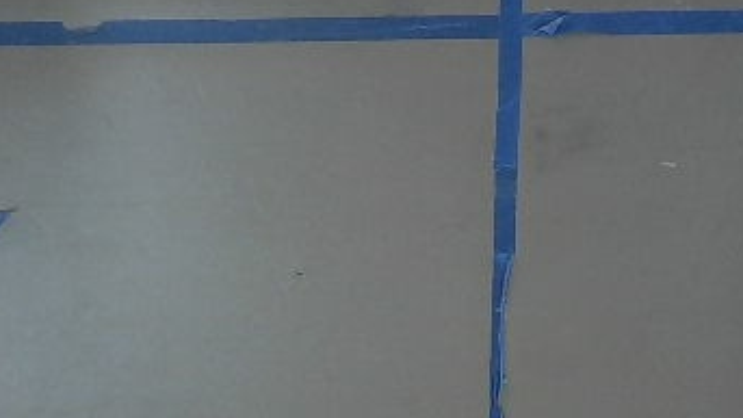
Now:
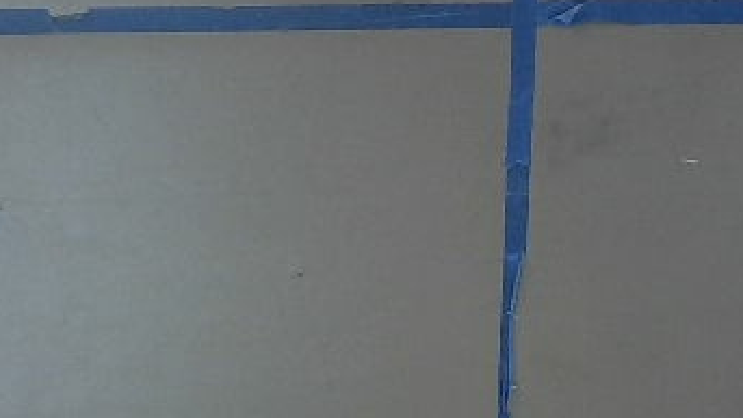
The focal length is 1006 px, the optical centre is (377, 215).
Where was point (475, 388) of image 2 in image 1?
[467, 383]
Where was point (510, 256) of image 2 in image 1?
[499, 255]
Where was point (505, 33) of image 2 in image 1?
[493, 43]
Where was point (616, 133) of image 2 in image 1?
[598, 137]
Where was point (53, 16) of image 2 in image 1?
[68, 28]
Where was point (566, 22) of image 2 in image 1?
[550, 33]
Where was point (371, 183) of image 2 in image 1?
[367, 185]
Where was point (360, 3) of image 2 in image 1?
[356, 15]
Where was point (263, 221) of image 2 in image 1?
[264, 223]
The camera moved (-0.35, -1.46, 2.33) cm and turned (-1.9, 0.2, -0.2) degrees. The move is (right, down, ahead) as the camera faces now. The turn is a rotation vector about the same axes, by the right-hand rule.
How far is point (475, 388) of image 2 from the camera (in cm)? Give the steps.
Same point in image 1: (467, 383)
Lens distortion: small
Corrected for the turn = (467, 383) rotated by (1.9, -0.2, 0.2) degrees = (462, 349)
Shift in y = 349 - 388 = -39 px
Pixels from centre = 349 - 215 = 134 px
Depth = (focal length * move down - pixels from centre * move ahead) / shift = (1006 * (-1.46) - 134 * 2.33) / (-39) = (-1468.76 - 312.22) / (-39) = -1780.98 / (-39) = 45.7 cm
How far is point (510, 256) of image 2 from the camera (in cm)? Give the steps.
Same point in image 1: (499, 255)
Lens distortion: small
Corrected for the turn = (499, 255) rotated by (1.9, -0.2, 0.2) degrees = (495, 222)
Shift in y = 222 - 256 = -34 px
Pixels from centre = 222 - 215 = 7 px
Depth = (focal length * move down - pixels from centre * move ahead) / shift = (1006 * (-1.46) - 7 * 2.33) / (-34) = (-1468.76 - 16.31) / (-34) = -1485.07 / (-34) = 43.7 cm
